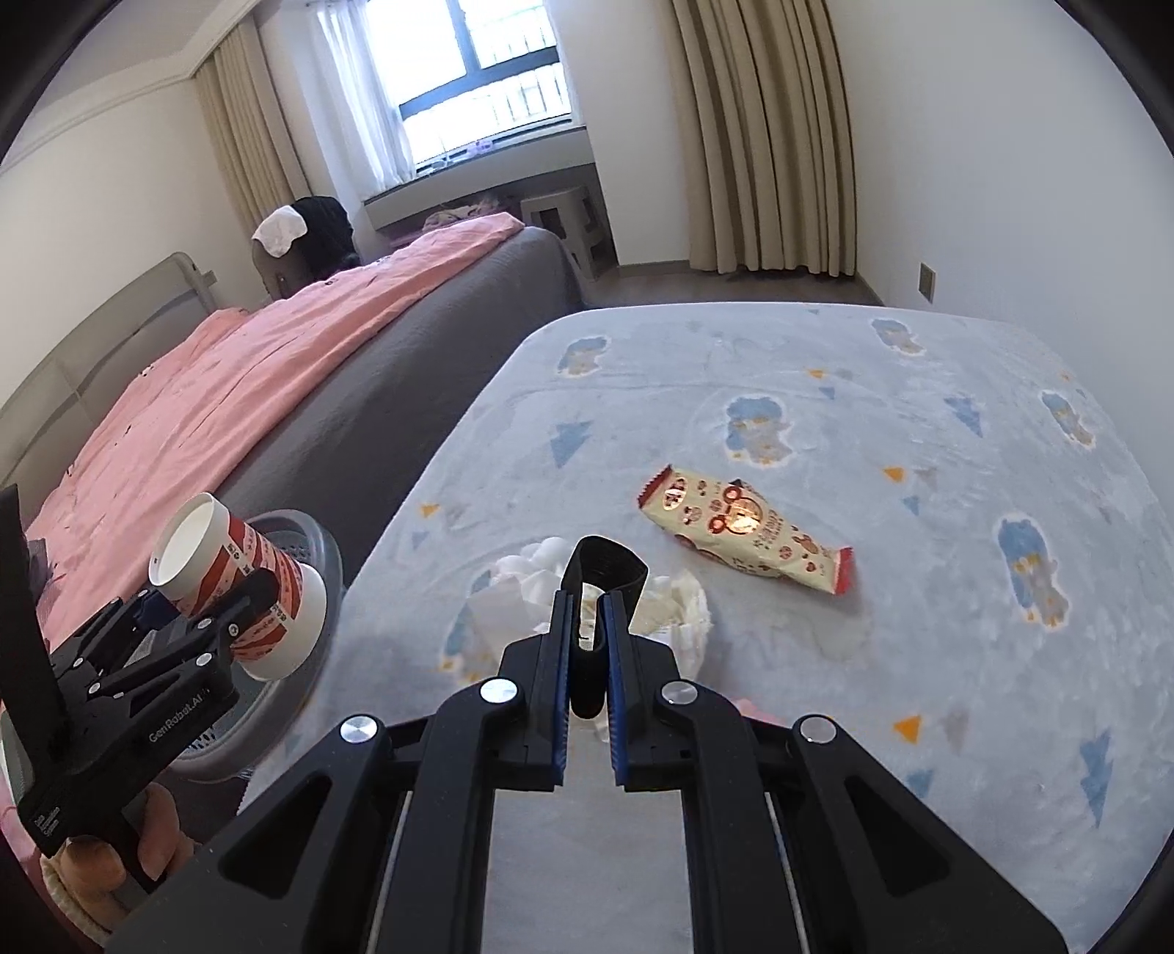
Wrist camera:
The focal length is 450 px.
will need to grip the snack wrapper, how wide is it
4.1 cm.
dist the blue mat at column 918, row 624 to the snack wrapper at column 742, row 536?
11.2 cm.
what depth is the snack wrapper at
22.5 cm.
